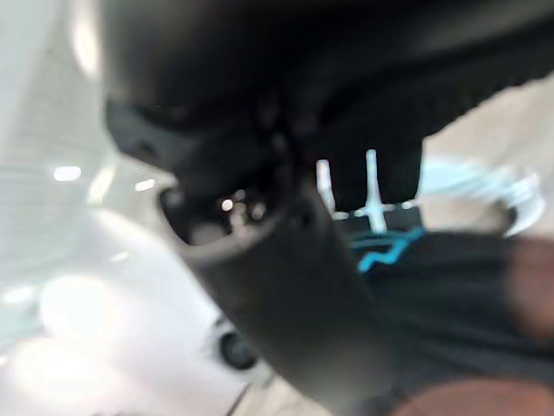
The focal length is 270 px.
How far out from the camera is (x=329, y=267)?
7.1 centimetres

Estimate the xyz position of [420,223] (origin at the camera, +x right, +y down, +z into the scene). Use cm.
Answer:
(7.9, 0.9, 15.1)

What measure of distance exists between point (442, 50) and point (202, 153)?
0.050 m

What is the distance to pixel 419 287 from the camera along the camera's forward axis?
126mm

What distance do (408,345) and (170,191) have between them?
112mm

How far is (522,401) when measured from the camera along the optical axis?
10.2 cm

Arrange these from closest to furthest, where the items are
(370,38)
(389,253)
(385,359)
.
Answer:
(370,38) < (385,359) < (389,253)

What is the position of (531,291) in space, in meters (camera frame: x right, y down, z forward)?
(0.115, 0.038, 0.123)

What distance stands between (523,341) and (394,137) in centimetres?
11.6

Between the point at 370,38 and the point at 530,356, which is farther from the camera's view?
the point at 530,356

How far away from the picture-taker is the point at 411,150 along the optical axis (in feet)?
0.387

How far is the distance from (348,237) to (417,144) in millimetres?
87

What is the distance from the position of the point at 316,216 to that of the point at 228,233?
0.86 inches

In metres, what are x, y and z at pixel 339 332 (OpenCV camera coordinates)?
(0.019, 0.038, 0.082)

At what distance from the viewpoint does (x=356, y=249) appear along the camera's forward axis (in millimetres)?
143

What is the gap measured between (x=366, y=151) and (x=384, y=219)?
0.088 metres

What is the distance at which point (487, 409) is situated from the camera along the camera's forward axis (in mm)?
102

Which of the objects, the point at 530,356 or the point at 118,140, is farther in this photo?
the point at 530,356

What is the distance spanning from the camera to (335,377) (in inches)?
3.63

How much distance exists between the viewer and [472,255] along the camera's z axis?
0.128m

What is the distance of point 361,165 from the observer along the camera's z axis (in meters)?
0.125

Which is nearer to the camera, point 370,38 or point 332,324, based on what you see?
point 370,38

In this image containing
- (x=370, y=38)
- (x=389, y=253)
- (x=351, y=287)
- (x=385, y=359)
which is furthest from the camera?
(x=389, y=253)
